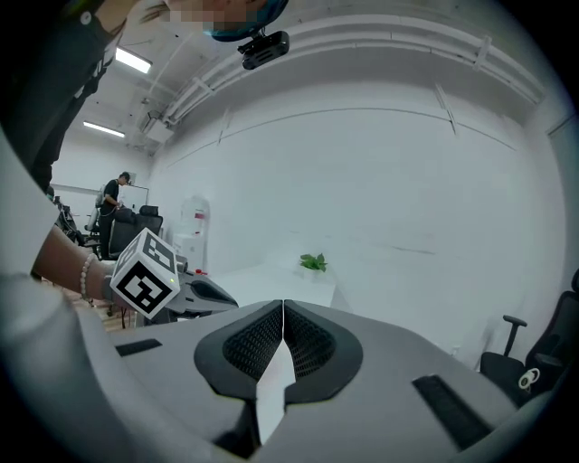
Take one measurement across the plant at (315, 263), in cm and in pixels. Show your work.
Actual size ≈ 16.2 cm
Opposite edges: (300, 263), (326, 263)
Apparent size = 326 − 300 = 26 px
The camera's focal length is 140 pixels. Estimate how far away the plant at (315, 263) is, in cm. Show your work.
Distance from the camera = focal length × actual size ÷ apparent size = 140 × 16.2 ÷ 26 = 87.2 cm
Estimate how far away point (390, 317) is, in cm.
70.6
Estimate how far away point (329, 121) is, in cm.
91.5
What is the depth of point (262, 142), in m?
1.173
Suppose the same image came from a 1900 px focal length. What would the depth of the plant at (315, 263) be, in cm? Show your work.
Distance from the camera = focal length × actual size ÷ apparent size = 1900 × 16.2 ÷ 26 = 1183.8 cm
